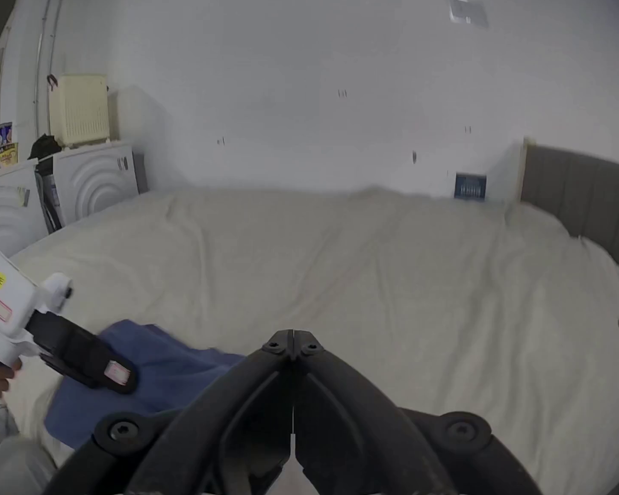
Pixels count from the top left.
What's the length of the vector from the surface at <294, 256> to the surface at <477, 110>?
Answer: 111.5 centimeters.
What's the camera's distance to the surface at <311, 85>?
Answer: 96.6 centimeters.
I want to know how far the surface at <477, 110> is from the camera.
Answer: 85.3 centimeters.
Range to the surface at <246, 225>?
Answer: 67.9 centimeters.
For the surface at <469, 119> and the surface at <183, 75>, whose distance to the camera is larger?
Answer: The surface at <183, 75>.
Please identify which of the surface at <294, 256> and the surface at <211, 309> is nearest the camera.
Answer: The surface at <211, 309>.
